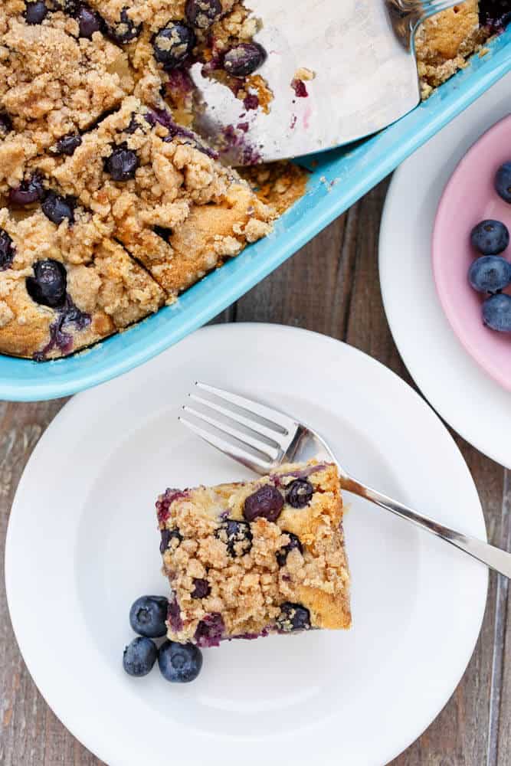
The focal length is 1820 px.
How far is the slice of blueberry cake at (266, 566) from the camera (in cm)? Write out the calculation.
Endpoints: (162, 567), (344, 544)
Physical size ≈ 7.0 cm
Size in the image = √((344 − 162)² + (567 − 544)²) = 183 px
Distance = focal length × physical size ÷ size in the image = 1820 × 7.0 ÷ 183 = 69.6 cm
